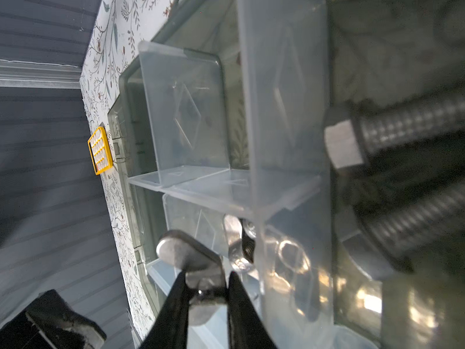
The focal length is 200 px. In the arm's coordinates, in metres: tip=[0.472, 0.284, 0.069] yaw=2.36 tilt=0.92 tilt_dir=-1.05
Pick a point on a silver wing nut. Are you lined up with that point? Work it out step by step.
Silver wing nut: pixel (181, 250)
Spot straight below the gripper: (272, 238)
Error right in the image ≈ -0.006 m
Error up in the image ≈ 0.018 m, after correcting for the viewing angle (in raw pixels, the point is below the landing spot)
Image right, in the arm's axes = (cos(yaw), sin(yaw)) = (cos(2.36), sin(2.36)) = (-0.710, 0.704)
Image up, in the arm's axes = (-sin(yaw), cos(yaw)) = (-0.704, -0.710)
Move = error right × image right + error up × image up = -0.006 × (-0.710, 0.704) + 0.018 × (-0.704, -0.710) = (-0.008, -0.017) m
Goal = tip + move = (0.472, 0.284) + (-0.008, -0.017) = (0.464, 0.267) m
Length of the move = √((-0.008)² + (-0.017)²) = 0.019 m
Lined up (within 0.02 m)? 0.019 < 0.02, so yes
